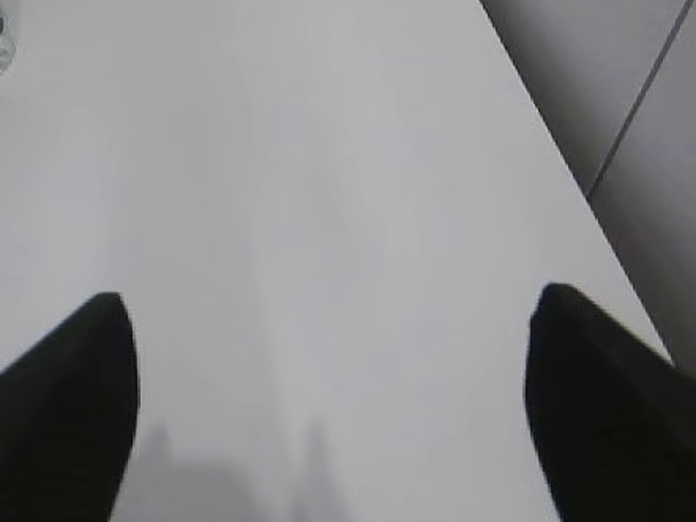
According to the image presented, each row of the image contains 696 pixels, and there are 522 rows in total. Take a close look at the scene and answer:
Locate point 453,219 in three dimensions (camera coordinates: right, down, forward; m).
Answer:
(0.057, -0.022, 0.420)

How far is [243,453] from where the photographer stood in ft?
1.14

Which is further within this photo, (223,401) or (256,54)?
(256,54)

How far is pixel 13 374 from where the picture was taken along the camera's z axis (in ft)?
0.31

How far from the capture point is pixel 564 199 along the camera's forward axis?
0.43m

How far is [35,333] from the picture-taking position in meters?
0.37

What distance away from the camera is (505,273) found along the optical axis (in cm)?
40.4

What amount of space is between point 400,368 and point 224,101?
0.19 m

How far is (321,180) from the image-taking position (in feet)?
1.41

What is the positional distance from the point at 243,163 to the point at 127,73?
3.98 inches

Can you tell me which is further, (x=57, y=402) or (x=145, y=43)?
(x=145, y=43)

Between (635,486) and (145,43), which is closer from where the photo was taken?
(635,486)

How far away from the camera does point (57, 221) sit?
0.41m

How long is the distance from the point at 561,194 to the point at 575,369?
13.67 inches

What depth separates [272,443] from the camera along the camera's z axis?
351mm

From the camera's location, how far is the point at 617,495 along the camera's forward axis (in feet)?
0.30

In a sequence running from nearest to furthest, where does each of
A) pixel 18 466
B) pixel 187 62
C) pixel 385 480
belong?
pixel 18 466, pixel 385 480, pixel 187 62

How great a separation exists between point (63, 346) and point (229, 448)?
25.9cm

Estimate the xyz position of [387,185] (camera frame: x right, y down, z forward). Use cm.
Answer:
(2.2, -4.2, 43.0)

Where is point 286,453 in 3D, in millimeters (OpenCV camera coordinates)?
(-27, 84, 349)

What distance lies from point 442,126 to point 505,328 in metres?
0.13

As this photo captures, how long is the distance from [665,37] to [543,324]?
1.128 feet

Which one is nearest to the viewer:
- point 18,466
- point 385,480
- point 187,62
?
point 18,466
